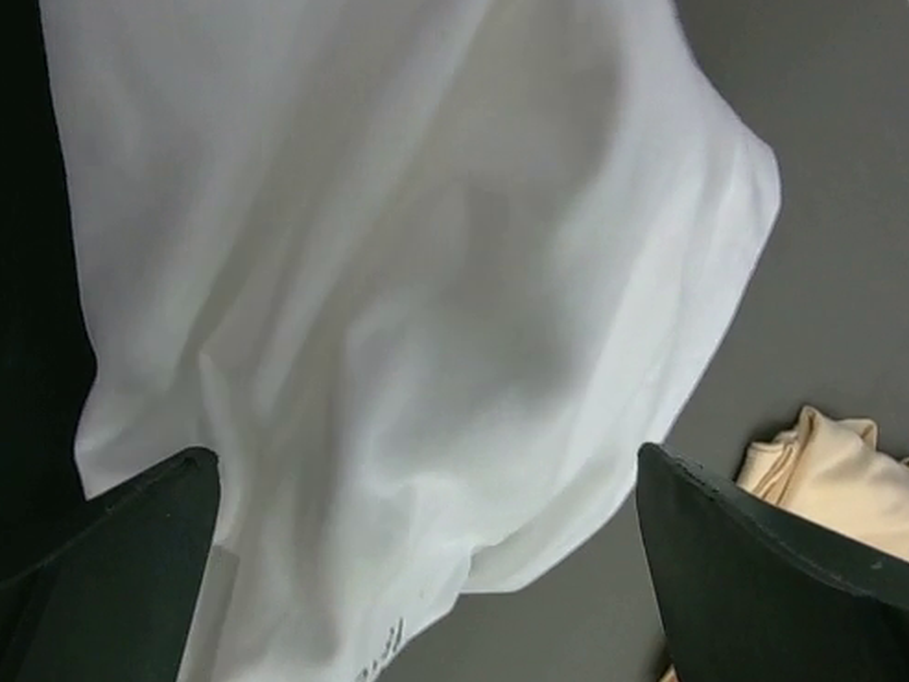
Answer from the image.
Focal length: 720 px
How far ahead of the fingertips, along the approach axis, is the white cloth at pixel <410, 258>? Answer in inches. 2
